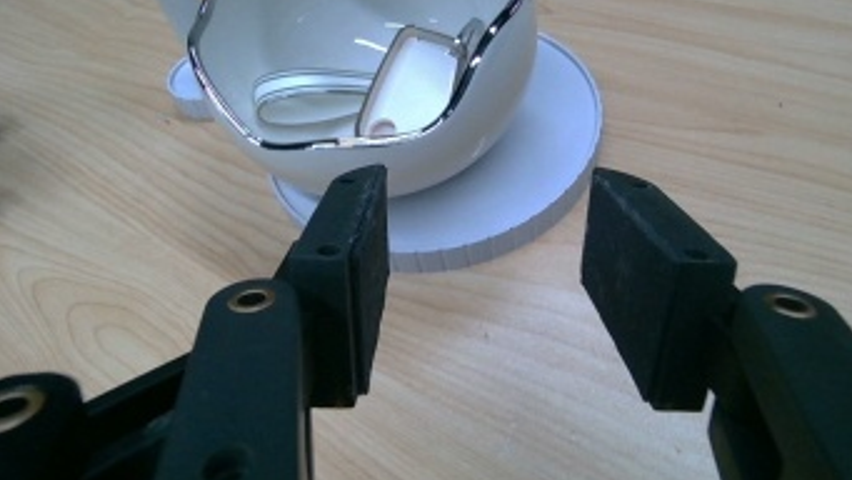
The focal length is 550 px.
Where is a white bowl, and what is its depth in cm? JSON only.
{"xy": [361, 48], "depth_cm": 26.1}
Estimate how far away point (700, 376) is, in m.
0.08
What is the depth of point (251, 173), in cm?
28.4
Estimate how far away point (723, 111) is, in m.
0.27
